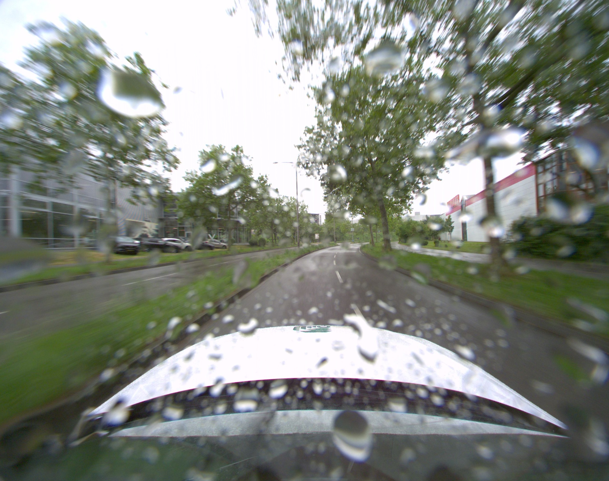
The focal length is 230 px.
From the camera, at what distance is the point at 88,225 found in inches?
1530

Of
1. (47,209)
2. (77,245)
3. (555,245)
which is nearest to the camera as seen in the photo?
(555,245)

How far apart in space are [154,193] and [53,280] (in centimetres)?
913

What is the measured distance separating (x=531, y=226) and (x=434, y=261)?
718cm

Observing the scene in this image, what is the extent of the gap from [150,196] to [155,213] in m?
26.3

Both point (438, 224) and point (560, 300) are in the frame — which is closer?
point (560, 300)

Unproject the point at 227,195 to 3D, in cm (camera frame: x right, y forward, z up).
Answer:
(-964, 2713, 513)

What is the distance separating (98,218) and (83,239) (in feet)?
10.5

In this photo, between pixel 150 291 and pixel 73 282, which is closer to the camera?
pixel 150 291

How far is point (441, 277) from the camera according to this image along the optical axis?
7.84m

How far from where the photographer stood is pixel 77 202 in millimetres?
24144

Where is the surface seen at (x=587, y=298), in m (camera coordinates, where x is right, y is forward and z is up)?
(5.77, 4.72, -1.21)

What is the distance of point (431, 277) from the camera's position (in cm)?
819

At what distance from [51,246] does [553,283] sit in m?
34.1

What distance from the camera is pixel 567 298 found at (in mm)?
4484

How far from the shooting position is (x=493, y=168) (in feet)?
23.8

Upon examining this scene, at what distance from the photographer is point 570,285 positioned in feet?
18.7

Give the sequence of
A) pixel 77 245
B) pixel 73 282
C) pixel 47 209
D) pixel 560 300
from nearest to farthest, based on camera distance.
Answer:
1. pixel 560 300
2. pixel 73 282
3. pixel 47 209
4. pixel 77 245

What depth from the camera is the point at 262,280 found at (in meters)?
8.51

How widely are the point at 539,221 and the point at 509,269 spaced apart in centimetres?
885

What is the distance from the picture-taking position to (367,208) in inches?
1458

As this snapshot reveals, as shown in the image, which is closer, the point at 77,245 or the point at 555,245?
the point at 555,245

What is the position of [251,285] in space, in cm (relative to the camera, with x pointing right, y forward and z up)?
(-183, 724, -144)
